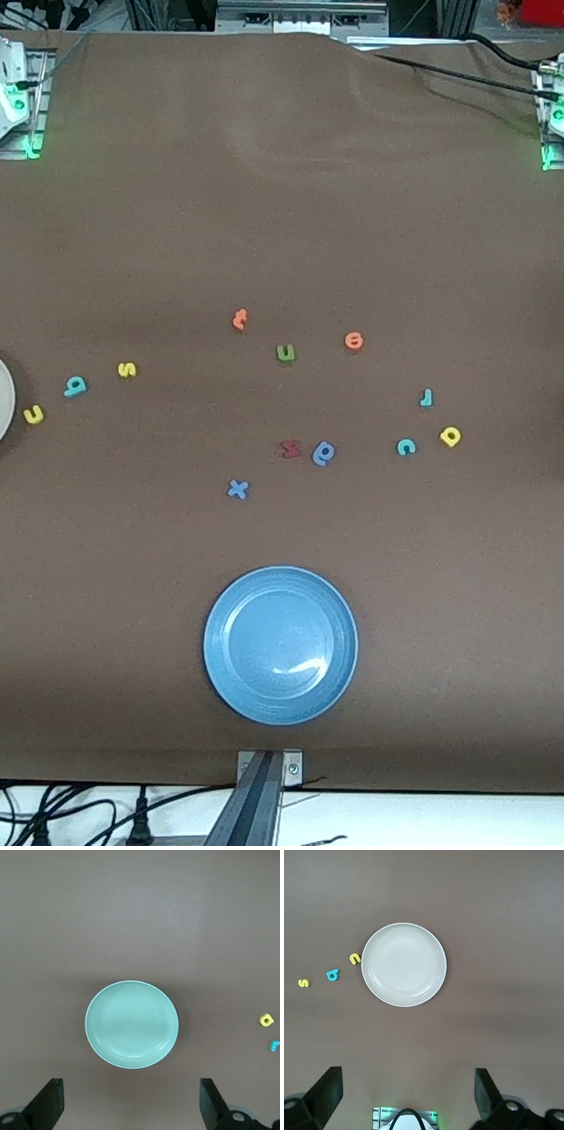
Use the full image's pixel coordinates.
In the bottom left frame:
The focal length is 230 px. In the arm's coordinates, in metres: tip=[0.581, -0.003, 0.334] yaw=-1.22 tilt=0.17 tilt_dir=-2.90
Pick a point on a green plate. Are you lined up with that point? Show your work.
Green plate: pixel (131, 1024)
Where the gripper would land: (144, 986)
Gap right in the picture: about -0.031 m
Gap up in the picture: about -0.088 m
Picture right, in the arm's axes = (cos(yaw), sin(yaw)) = (cos(-1.22), sin(-1.22)) = (0.344, -0.939)
Picture up, in the arm's axes = (-sin(yaw), cos(yaw)) = (0.939, 0.344)
Move = gap right * picture right + gap up * picture up = -0.031 * (0.344, -0.939) + (-0.088) * (0.939, 0.344) = (-0.093, -0.001) m
New position = tip + move = (0.581, -0.003) + (-0.093, -0.001) = (0.488, -0.004) m
Distance to move = sqrt((-0.093)^2 + (-0.001)^2) = 0.093 m
Lined up (within 0.02 m)? 0.093 >= 0.02, so no
